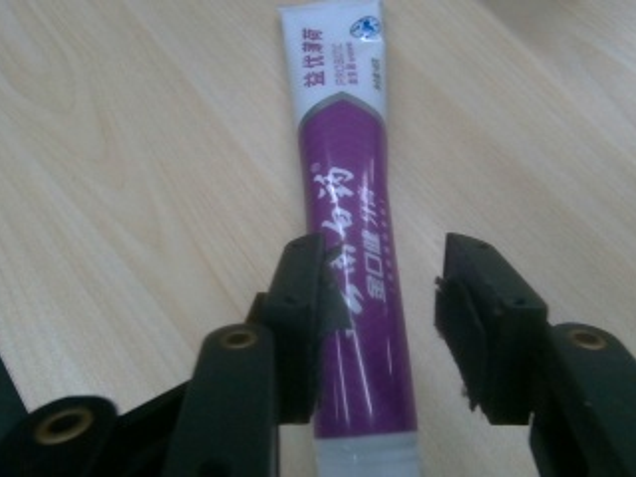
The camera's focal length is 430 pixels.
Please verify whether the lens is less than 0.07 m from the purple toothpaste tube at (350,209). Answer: No
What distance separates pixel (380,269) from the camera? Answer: 0.129 m
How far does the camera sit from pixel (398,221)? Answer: 0.166 m
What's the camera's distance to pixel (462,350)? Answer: 0.084 m
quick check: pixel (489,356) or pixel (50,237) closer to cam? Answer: Pixel (489,356)
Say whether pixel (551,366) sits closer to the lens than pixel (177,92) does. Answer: Yes
